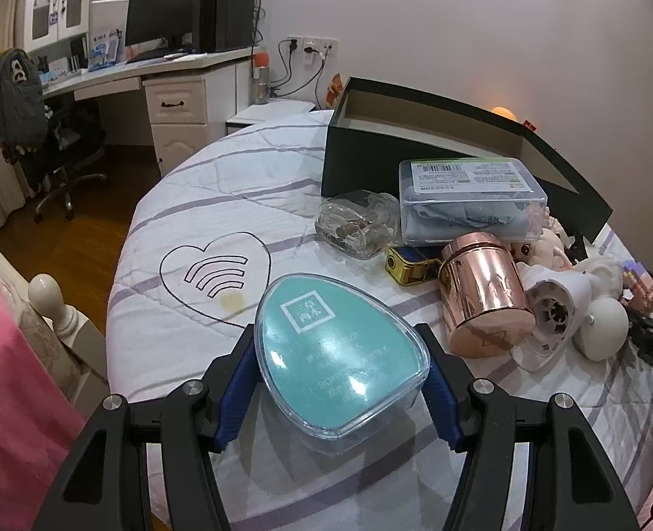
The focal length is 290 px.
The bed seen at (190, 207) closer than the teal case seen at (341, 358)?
no
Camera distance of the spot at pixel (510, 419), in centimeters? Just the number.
5.7
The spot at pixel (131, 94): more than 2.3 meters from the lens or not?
no
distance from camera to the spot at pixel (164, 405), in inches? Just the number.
2.5
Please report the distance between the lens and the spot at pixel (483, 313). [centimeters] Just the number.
11.5
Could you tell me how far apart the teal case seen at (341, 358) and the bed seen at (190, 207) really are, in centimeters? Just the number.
15.2
